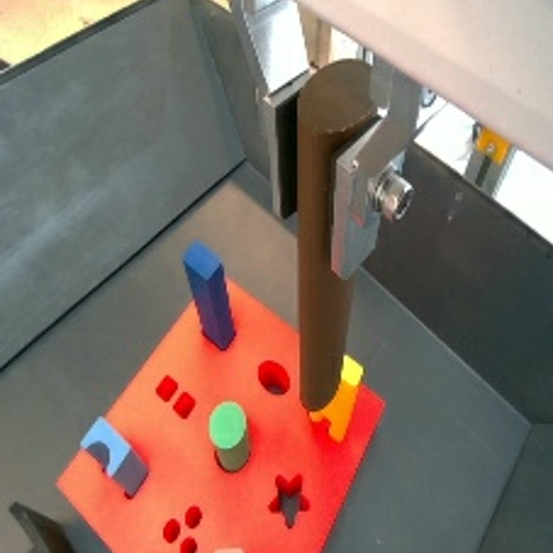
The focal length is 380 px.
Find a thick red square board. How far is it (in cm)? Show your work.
Pixel: (179, 454)
Edges: (124, 390), (325, 541)
Apparent size = √((325 − 124)² + (541 − 390)²) = 251 px
True size ≈ 23.1 cm
Distance = focal length × true size ÷ apparent size = 380 × 23.1 ÷ 251 = 35.0 cm
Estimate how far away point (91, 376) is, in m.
0.451
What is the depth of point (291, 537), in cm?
34.0
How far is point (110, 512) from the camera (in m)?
0.344
